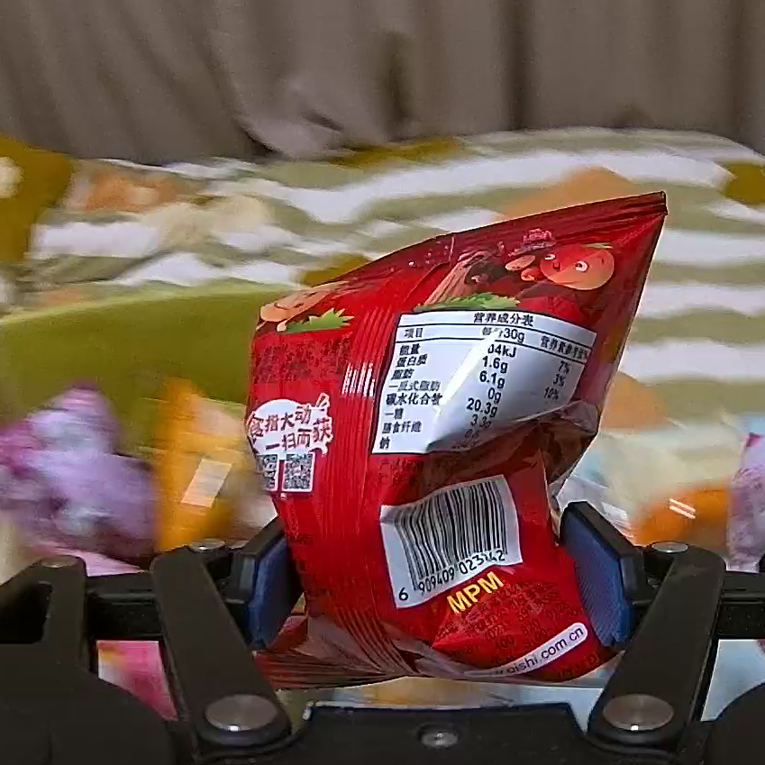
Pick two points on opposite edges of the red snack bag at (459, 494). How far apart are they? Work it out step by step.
Actual size ≈ 8.9 cm
Edge pixels: (454, 234), (464, 676)
Size in the image = sqrt((464 - 454)^2 + (676 - 234)^2) = 442 px
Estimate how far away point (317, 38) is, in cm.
122.2
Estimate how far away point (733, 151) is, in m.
1.247
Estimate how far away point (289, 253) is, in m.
1.038
